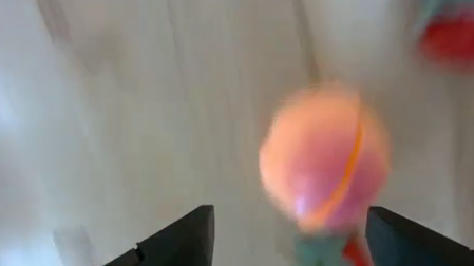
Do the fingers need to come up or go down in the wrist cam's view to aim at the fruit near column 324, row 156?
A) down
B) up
B
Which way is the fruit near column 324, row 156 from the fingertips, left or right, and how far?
1.3 centimetres right.
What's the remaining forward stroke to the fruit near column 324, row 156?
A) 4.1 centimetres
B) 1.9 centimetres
B
